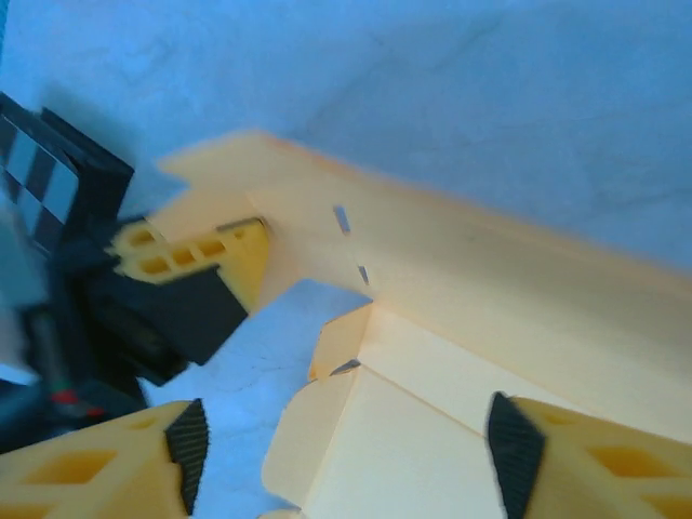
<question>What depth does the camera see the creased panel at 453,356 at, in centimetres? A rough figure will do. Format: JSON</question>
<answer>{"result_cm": 22}</answer>
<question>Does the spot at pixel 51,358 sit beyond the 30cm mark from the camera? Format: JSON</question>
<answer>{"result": false}</answer>
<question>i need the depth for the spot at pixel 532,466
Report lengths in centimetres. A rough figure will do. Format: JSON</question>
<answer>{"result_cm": 7}</answer>
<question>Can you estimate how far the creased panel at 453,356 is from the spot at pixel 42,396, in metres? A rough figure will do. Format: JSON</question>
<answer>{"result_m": 0.18}</answer>
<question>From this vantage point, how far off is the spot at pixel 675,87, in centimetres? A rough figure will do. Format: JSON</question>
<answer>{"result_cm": 18}</answer>
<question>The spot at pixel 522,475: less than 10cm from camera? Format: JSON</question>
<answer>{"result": true}</answer>
